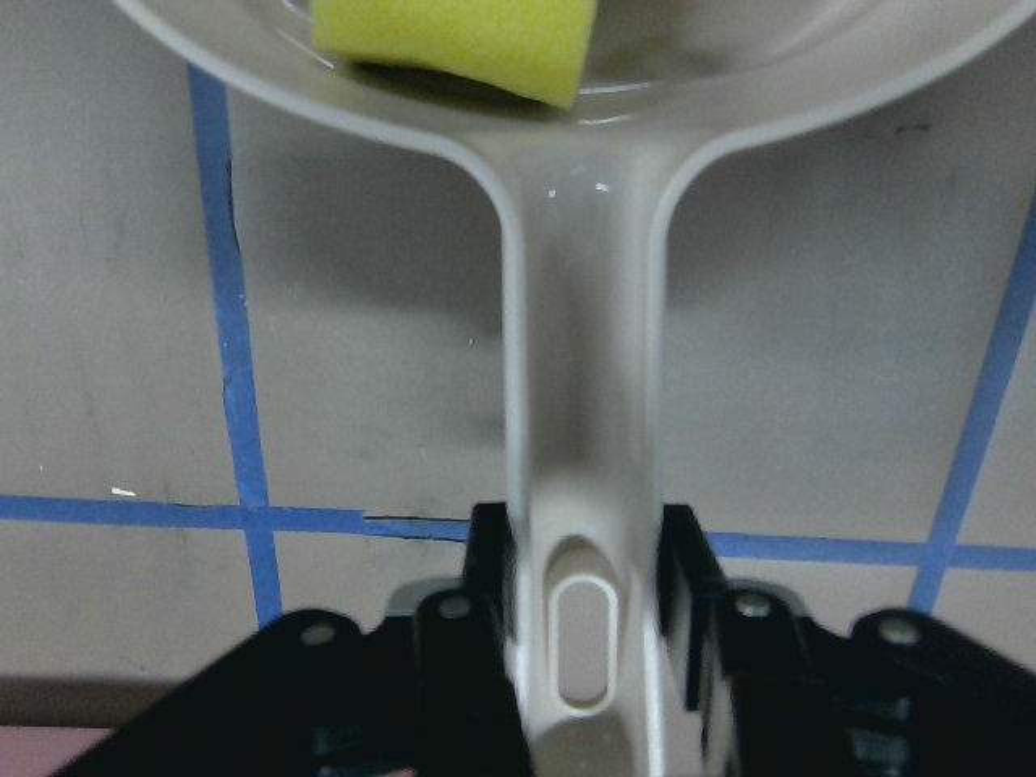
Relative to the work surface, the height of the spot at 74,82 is 0.0 centimetres.
